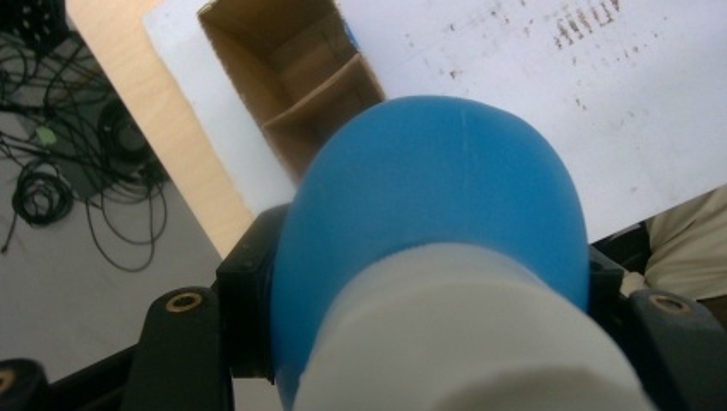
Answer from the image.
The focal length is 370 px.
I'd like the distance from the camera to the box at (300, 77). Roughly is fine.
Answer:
approximately 18in
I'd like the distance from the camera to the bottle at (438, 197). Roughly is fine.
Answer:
approximately 3in
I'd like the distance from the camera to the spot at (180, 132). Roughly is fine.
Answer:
approximately 20in
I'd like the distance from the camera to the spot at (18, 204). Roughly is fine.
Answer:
approximately 52in
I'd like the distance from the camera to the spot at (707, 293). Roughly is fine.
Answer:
approximately 23in
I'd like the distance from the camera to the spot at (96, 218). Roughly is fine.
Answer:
approximately 52in
